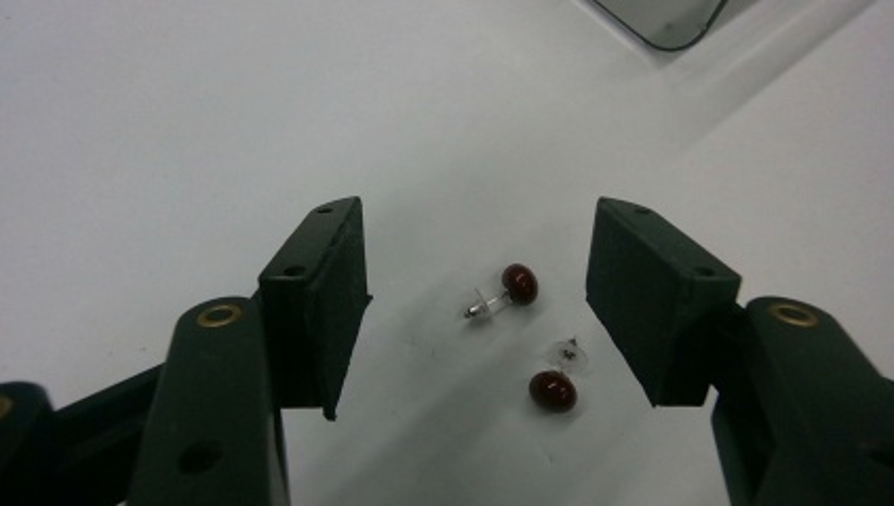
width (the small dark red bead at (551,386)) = 1.1 cm
